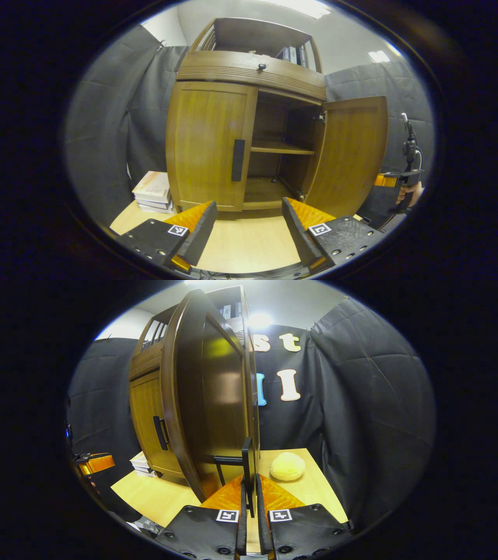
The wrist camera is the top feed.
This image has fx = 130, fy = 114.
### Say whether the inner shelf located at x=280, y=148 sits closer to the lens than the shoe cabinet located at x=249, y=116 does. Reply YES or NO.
NO

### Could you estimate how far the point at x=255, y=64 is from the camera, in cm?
About 36.0 cm.

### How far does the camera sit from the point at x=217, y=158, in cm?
Roughly 38.9 cm.

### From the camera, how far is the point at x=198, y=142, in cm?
That's 36.9 cm.

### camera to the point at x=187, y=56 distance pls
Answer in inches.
12.4 in, roughly.

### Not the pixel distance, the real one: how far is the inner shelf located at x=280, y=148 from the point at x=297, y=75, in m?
My estimate is 0.338 m.

